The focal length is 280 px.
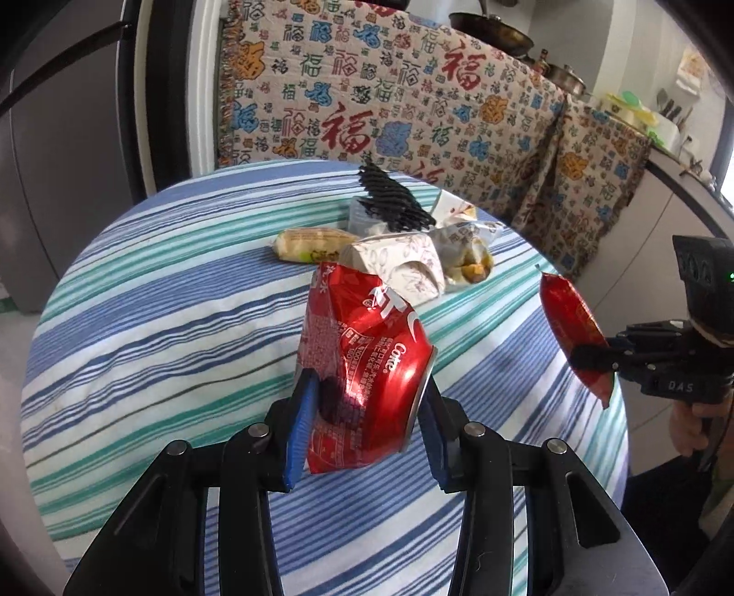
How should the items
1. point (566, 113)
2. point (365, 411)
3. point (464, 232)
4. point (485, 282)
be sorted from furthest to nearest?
point (566, 113)
point (485, 282)
point (464, 232)
point (365, 411)

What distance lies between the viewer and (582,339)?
6.39 inches

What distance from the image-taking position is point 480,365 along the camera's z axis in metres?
0.217

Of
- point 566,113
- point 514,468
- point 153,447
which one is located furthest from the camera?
point 566,113

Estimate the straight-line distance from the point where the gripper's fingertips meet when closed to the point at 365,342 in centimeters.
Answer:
3.4

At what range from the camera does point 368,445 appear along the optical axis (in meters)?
0.095

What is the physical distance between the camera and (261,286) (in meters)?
0.226

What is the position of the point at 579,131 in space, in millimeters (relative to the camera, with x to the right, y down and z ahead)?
(669, -536, 569)

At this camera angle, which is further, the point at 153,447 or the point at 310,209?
the point at 310,209

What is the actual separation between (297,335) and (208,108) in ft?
1.739

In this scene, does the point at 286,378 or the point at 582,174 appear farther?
the point at 582,174

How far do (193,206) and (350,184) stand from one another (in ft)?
0.733

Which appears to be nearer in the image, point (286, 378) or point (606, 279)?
point (286, 378)

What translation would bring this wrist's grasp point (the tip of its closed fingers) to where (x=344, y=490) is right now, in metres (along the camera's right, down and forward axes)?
(-0.011, 0.073, 0.005)

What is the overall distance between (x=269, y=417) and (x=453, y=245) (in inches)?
8.77

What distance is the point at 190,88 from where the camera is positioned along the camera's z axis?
0.339 metres

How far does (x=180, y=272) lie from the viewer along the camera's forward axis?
216mm

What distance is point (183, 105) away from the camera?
35.7 centimetres

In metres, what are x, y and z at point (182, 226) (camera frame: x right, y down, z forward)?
(-0.203, -0.085, 0.259)

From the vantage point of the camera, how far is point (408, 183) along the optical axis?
0.447 meters

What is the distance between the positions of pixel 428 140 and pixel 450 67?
21.1 cm

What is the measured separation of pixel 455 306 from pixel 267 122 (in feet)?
1.794

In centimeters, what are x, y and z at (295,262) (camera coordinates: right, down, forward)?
(-6.4, -3.6, 25.3)

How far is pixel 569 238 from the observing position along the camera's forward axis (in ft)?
2.328

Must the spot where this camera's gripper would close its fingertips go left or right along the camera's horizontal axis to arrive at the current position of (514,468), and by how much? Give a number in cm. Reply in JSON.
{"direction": "right", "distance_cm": 4.3}

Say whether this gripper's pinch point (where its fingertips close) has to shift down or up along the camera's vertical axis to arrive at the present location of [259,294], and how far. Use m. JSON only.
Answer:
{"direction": "up", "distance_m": 0.041}

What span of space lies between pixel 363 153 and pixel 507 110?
43.8 cm
